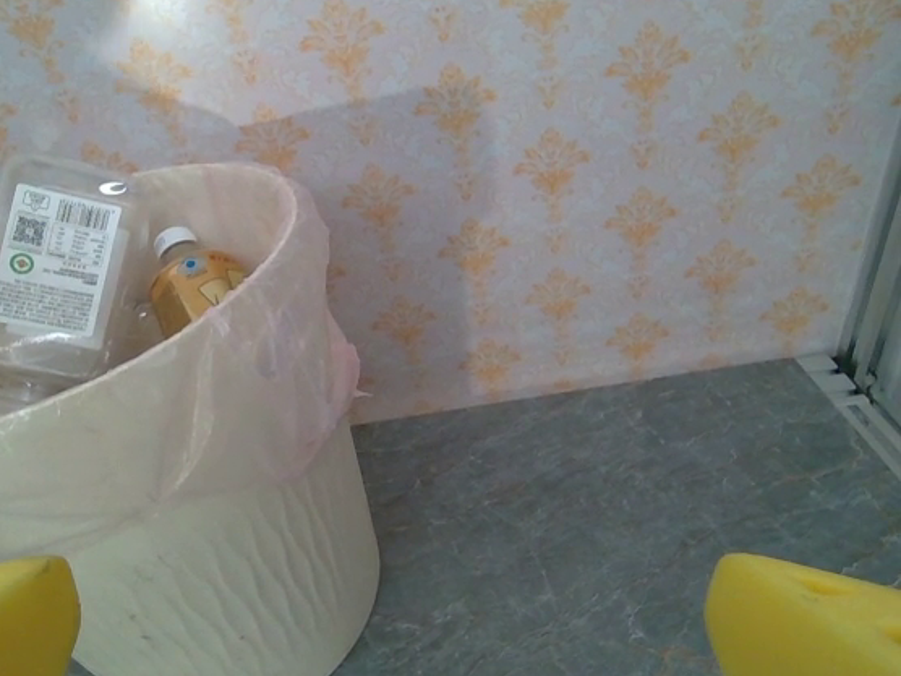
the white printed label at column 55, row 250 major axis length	0.084 m
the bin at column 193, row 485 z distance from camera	0.281 m
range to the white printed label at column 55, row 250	0.383 m
